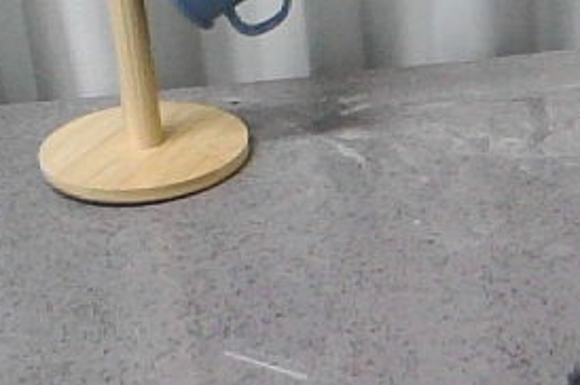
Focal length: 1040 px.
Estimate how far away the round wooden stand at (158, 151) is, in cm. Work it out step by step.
True size ≈ 12.3 cm
Edge pixels: (42, 166), (248, 141)
Size in the image = √((248 − 42)² + (166 − 141)²) = 208 px
Distance from the camera = focal length × true size / size in the image = 1040 × 12.3 / 208 = 61.5 cm
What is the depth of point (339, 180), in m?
0.623
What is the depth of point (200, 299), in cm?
51.0
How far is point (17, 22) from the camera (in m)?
0.762
